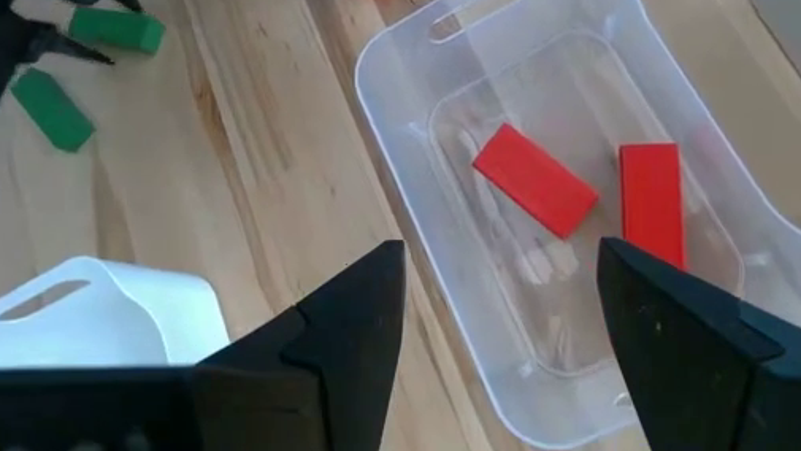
### With a barrier placed midway between the red block seen at (514, 162) and the green bar block seen at (65, 127), which side of it in the image, left or right, would the arm reach to grab the red block seen at (514, 162)?
Right.

### Is nudging the green bar block seen at (65, 127) to the left in the camera frame the way to close the gap between it and the gripper?
No.

